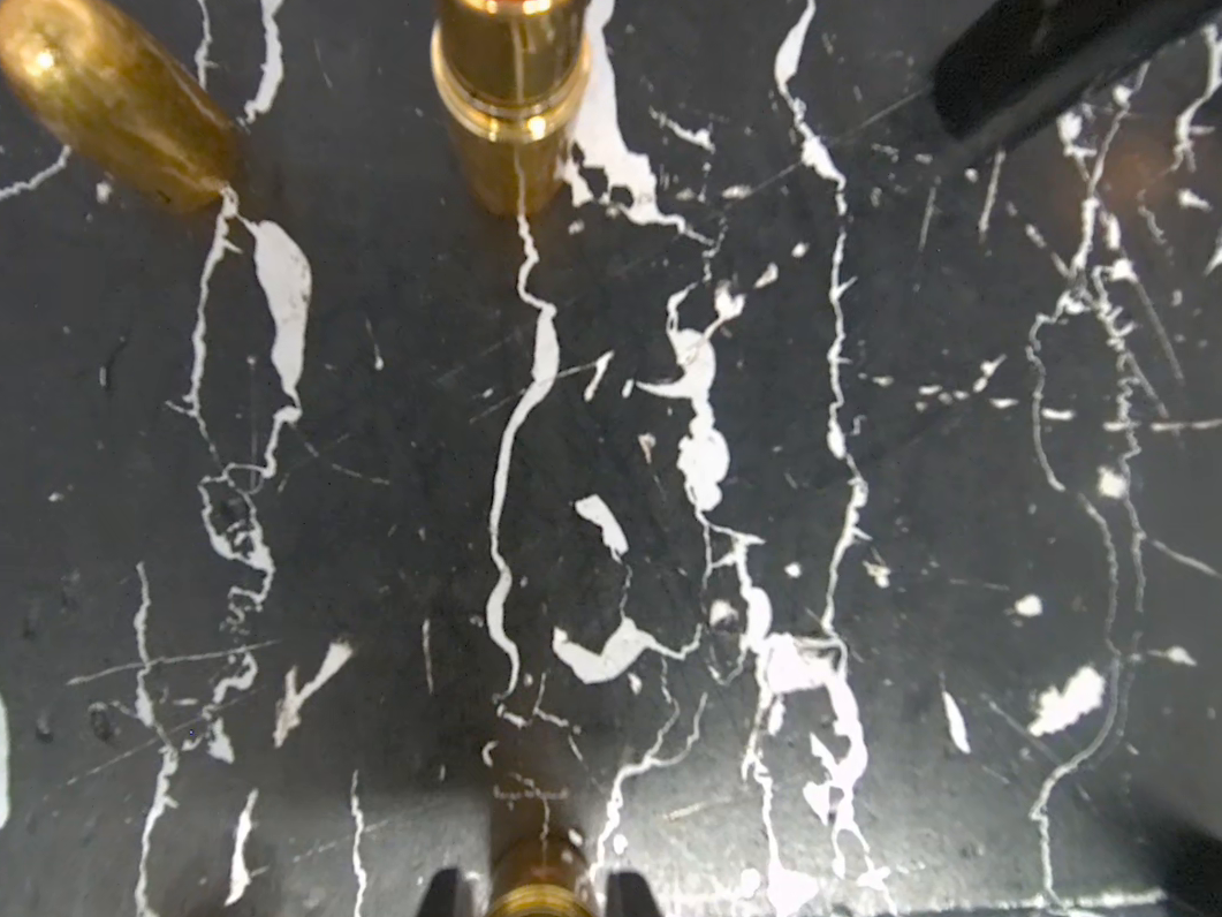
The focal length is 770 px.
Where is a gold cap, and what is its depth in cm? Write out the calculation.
Position in the image: (97, 81)
Edges: (70, 144), (158, 42)
Span in pixels = √((158 − 70)² + (144 − 42)²) = 135 px
Real span ≈ 1.7 cm
Distance from the camera = focal length × real span ÷ span in pixels = 770 × 1.7 ÷ 135 = 9.7 cm
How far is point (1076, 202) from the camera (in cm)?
13.0
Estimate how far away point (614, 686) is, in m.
0.13
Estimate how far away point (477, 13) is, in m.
0.07
